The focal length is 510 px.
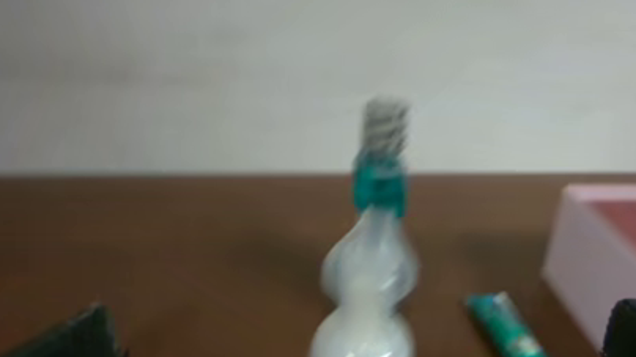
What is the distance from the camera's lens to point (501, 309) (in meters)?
0.412

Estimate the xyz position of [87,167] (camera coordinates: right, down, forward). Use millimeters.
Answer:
(-273, -14, 639)

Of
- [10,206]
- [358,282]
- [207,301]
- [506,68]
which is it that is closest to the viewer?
[358,282]

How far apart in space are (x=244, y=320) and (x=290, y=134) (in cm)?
27.6

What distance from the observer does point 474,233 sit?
0.537m

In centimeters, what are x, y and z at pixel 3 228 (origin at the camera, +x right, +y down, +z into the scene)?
(-30.1, 4.8, 52.6)

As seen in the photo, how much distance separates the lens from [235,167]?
0.651 m

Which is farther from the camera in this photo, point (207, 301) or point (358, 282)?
point (207, 301)

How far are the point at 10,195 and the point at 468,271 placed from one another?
49.3 centimetres

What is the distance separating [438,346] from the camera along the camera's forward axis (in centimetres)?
39.0

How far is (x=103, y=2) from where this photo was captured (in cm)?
55.7

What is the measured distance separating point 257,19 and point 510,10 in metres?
0.300

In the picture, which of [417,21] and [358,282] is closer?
[358,282]

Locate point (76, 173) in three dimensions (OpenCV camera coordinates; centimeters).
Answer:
(-28.6, -0.7, 64.0)

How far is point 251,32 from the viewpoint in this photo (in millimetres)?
578

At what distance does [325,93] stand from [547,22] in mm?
286

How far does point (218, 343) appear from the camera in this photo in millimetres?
391

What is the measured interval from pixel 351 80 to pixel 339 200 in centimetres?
14.4

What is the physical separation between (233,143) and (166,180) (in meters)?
0.091

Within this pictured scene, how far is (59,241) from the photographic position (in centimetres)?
50.8

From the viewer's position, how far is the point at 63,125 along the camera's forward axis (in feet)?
2.012

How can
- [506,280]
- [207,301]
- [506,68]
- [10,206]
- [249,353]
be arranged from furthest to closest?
[506,68] > [10,206] > [506,280] > [207,301] > [249,353]

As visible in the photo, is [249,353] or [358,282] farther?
[249,353]
